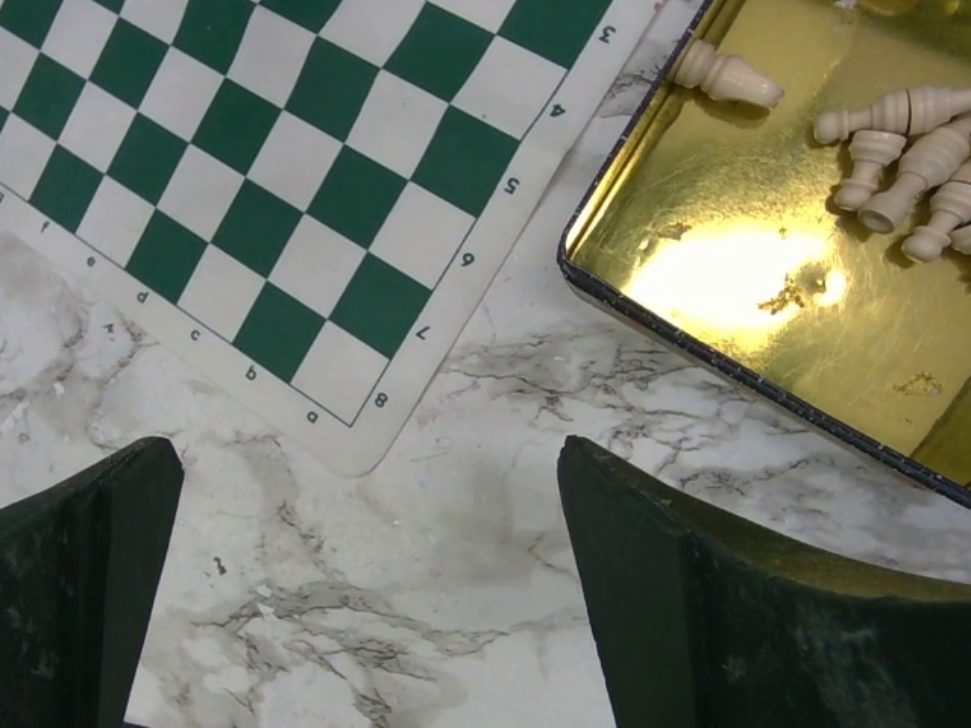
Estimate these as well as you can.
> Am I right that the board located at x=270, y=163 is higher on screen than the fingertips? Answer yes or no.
yes
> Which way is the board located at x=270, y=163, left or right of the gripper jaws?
left
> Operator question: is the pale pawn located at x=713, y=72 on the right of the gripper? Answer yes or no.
yes
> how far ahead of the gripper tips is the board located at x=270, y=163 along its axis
around 20.0 centimetres
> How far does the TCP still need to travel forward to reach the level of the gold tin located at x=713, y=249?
around 12.4 centimetres
